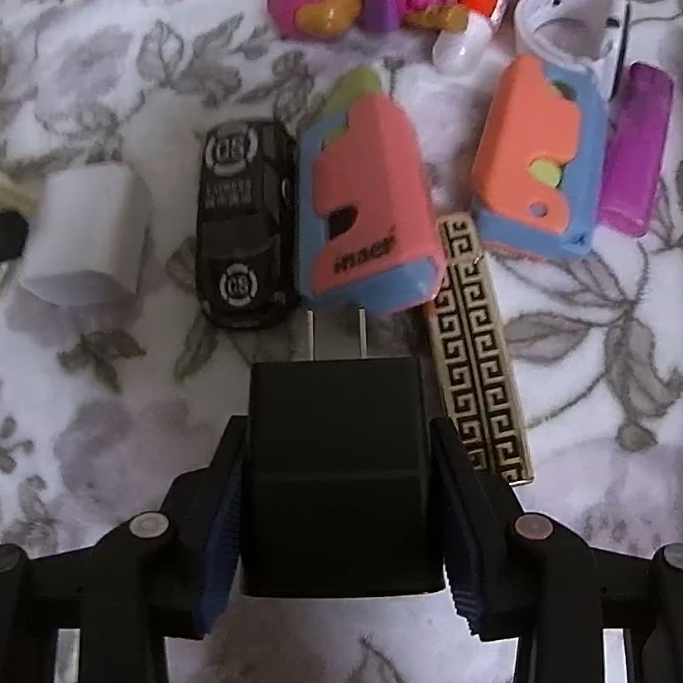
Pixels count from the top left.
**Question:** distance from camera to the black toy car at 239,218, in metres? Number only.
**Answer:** 0.14

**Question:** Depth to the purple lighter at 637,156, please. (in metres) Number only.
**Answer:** 0.15

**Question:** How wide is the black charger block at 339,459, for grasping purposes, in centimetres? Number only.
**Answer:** 4

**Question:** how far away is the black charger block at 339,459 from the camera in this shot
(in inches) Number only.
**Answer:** 4

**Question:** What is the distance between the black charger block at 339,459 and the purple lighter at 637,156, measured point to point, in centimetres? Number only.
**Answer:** 14

